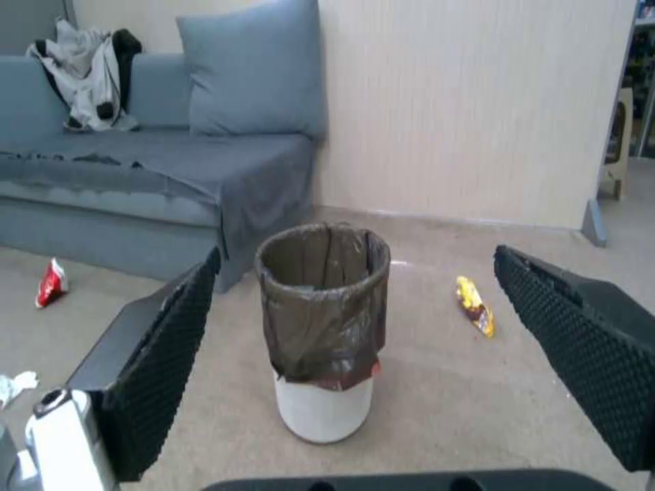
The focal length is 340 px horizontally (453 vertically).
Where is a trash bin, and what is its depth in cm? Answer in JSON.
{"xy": [321, 273], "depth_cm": 73.4}
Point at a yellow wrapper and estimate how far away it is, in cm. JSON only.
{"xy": [481, 316], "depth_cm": 91.8}
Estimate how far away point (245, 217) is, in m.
1.090
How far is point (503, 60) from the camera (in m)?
1.335
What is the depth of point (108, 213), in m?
1.165
